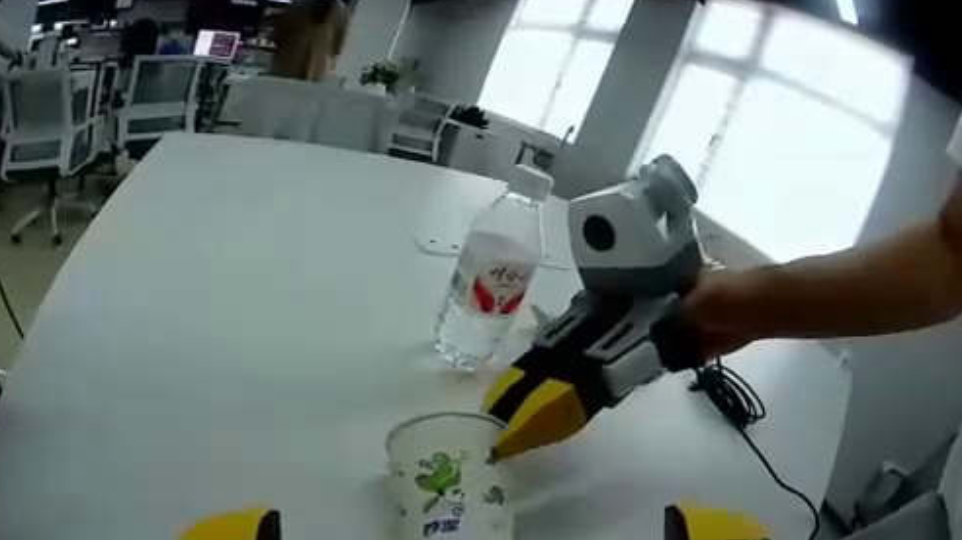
(1) Before I do anything, I need to know how wide the bottle is. [centimetres]
Solution: 5.7 cm or so.
(2) Which is further into the scene, the bottle or the paper cup?
Solution: The bottle, it's more distant.
(3) How far away from the viewer does the white cap at x=528, y=180 sit (centimetres)?
Solution: About 28.2 cm from the camera.
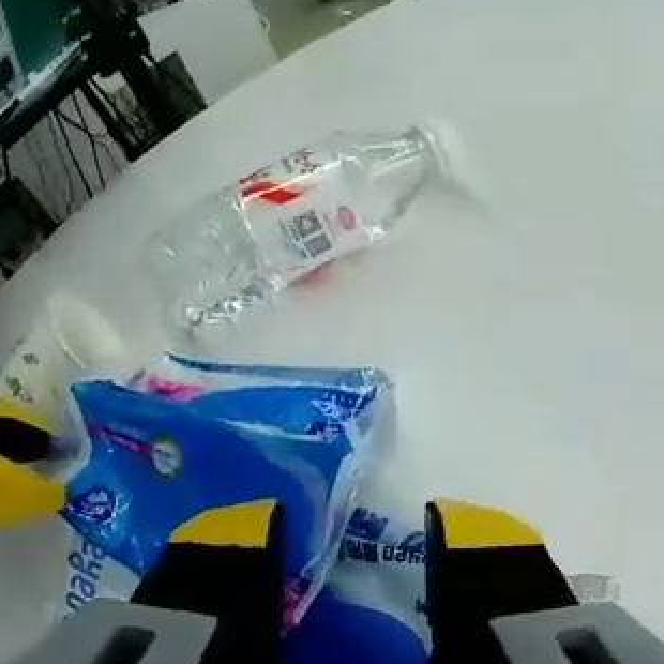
(4) How far away from the viewer does the bottle sit (centimetres)?
Solution: About 20.0 cm from the camera.
